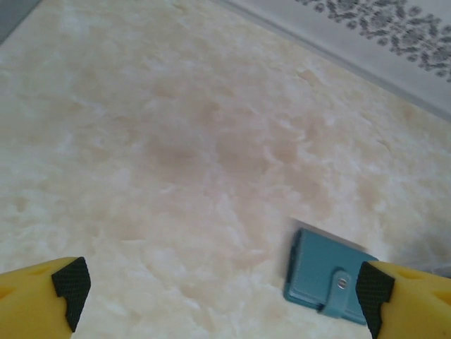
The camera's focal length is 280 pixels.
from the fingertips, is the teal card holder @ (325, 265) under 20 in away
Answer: Yes.
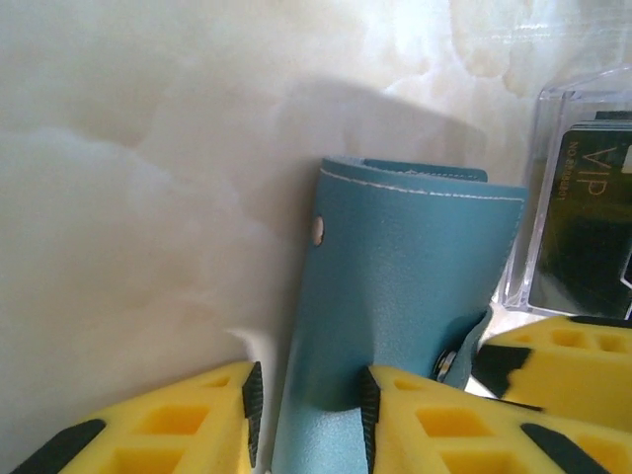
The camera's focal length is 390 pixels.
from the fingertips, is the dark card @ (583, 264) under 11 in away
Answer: Yes.
